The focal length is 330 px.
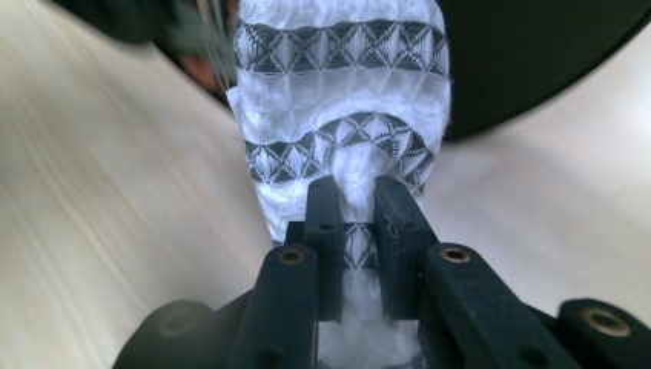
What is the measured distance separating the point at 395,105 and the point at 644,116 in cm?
16.2

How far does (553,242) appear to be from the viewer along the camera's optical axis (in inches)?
5.97

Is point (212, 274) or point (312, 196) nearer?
point (312, 196)

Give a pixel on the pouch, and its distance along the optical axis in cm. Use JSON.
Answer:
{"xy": [521, 62], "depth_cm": 13.4}

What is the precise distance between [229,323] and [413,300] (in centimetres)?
4.1

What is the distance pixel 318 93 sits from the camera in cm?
9.8

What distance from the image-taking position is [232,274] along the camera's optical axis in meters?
0.157

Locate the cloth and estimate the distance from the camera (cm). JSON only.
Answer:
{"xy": [346, 99], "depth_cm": 9.9}

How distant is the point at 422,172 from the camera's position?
107mm

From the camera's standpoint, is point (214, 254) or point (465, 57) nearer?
point (465, 57)

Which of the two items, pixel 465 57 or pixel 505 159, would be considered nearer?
pixel 465 57

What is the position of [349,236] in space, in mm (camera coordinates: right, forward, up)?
(7, 93, -14)

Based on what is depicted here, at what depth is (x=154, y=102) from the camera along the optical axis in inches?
7.83

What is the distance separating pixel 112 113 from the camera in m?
0.198

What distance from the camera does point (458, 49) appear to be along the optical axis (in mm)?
135

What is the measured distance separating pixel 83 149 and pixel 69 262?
0.211 ft

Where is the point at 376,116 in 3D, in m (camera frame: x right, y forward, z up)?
(0.015, 0.099, 0.020)

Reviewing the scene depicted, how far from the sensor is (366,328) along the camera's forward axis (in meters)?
0.086
